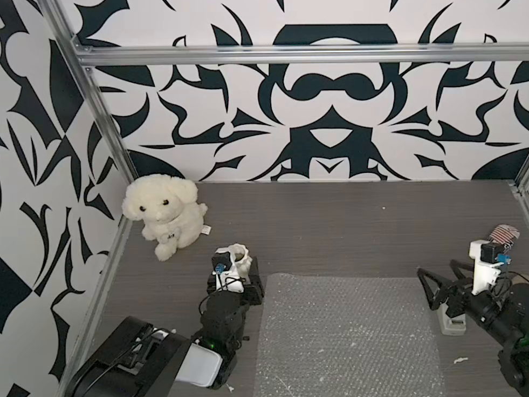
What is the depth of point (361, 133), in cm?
113.6
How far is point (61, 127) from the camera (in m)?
0.92
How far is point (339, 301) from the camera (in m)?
0.98
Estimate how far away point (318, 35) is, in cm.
93.6
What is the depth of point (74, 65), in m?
0.95
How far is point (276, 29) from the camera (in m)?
0.92
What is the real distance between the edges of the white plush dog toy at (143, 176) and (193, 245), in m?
0.22
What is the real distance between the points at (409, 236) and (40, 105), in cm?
90.4
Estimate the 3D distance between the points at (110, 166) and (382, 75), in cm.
78.7
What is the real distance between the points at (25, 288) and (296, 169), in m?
0.74
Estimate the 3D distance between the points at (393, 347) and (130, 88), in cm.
89.2
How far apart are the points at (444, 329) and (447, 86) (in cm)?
59.8
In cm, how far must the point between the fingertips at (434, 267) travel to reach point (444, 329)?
20.1
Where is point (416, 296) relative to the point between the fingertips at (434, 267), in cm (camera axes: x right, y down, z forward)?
1.0, 8.9, 18.1
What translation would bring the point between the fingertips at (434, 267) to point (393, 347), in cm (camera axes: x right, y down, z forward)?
-5.9, 18.8, 10.2
